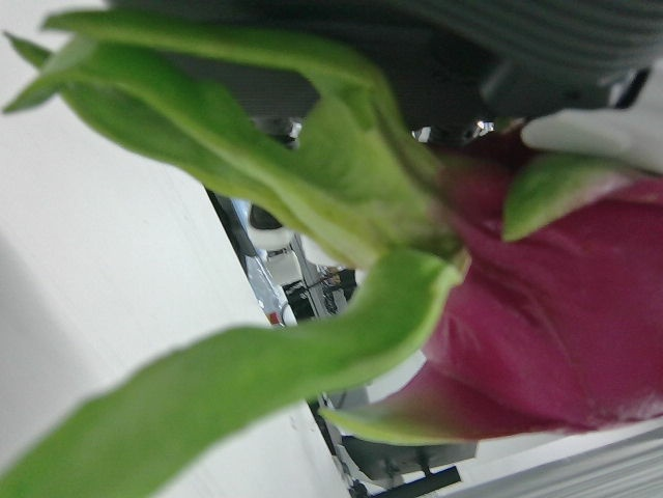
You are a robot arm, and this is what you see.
- measured depth of the point at (58, 297): 244 millimeters.
- depth at the point at (138, 422): 73 millimeters.
- the point at (258, 409) camera depth: 77 millimeters.
- distance camera to the point at (643, 358): 98 millimeters.
